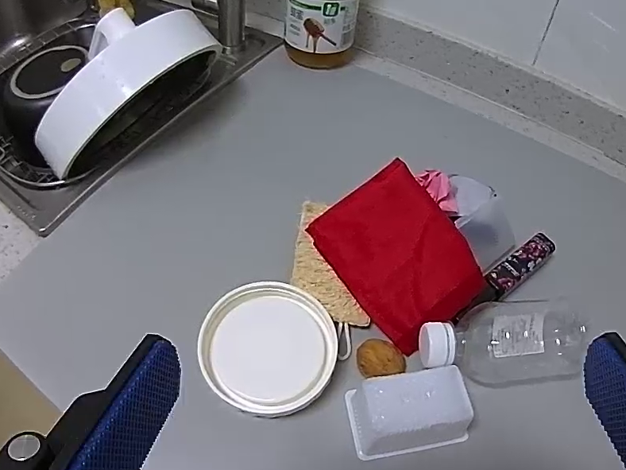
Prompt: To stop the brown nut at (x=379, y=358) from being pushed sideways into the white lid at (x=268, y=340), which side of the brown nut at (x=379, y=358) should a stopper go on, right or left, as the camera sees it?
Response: Left.

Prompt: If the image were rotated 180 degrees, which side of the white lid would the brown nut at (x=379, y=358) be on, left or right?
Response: Left.

